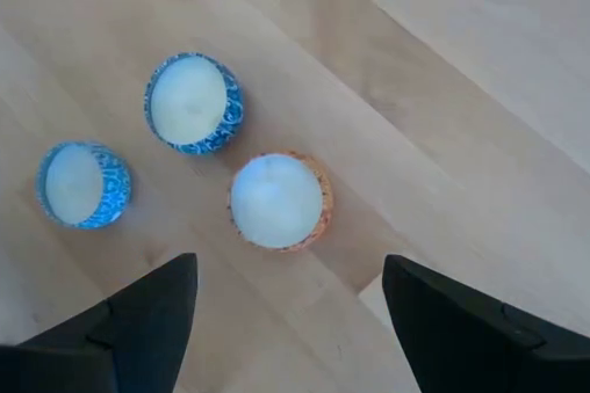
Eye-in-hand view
Input: Which way is the blue-patterned holder seen at (213, 143), left or right of the gripper jaws? Reply in plain English.
Output: Left for the blue-patterned holder seen at (213, 143).
Input: Report the distance the blue-patterned holder seen at (213, 143) lies ahead of the fingertips along the gripper's heading. Measure in inches. Roughly is fine. Reply in plain English.
Output: Close to 5 in.
Input: To point my fingers straight at the blue-patterned holder seen at (213, 143), up or down in my image? Reply in plain English.
Output: It has to go up to point at the blue-patterned holder seen at (213, 143).
